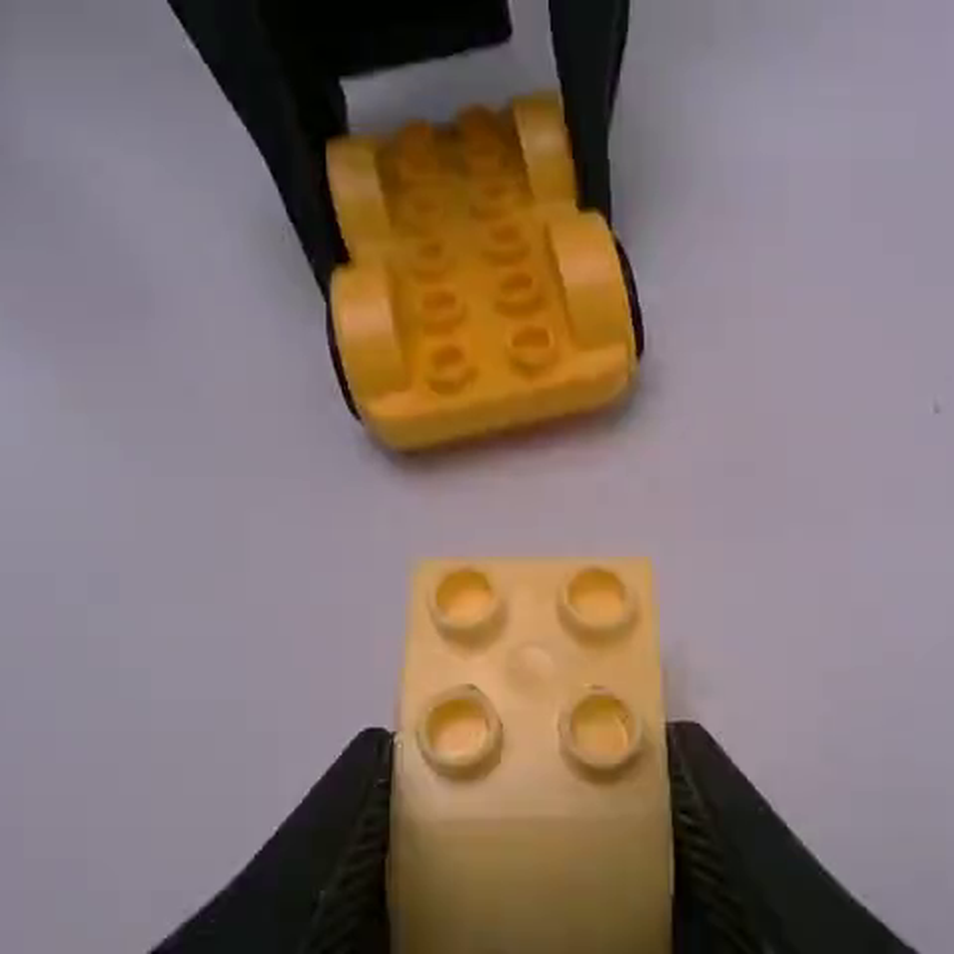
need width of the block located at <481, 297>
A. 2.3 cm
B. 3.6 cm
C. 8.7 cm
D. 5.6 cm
D

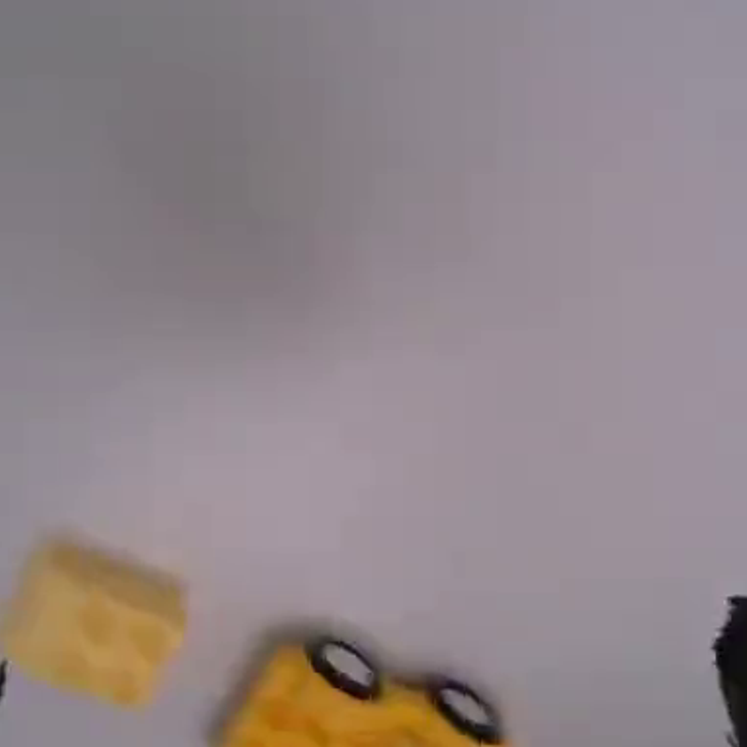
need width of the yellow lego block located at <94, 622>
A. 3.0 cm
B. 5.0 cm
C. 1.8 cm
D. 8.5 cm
B

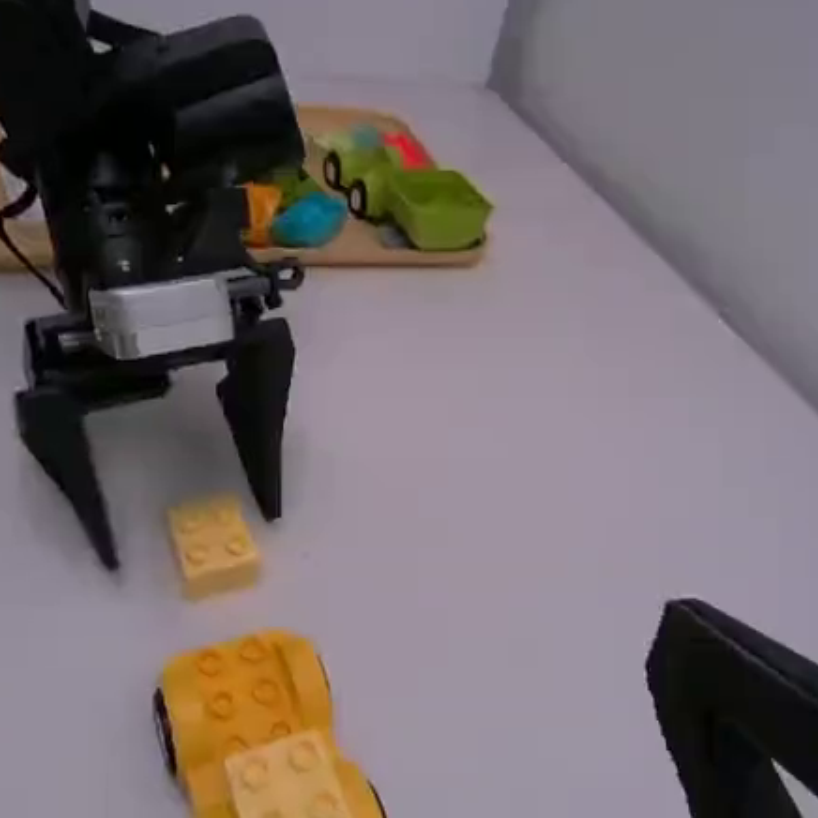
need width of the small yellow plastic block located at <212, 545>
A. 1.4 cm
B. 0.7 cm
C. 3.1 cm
C

